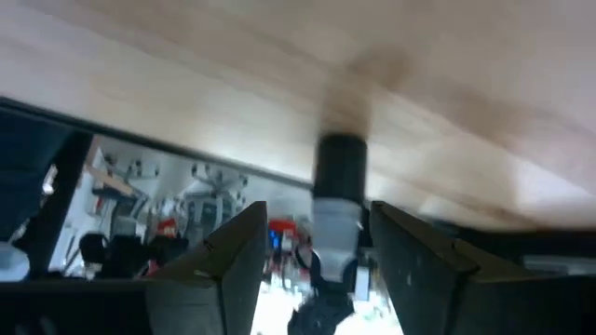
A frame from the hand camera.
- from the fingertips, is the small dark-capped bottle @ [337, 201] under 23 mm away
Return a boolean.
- true
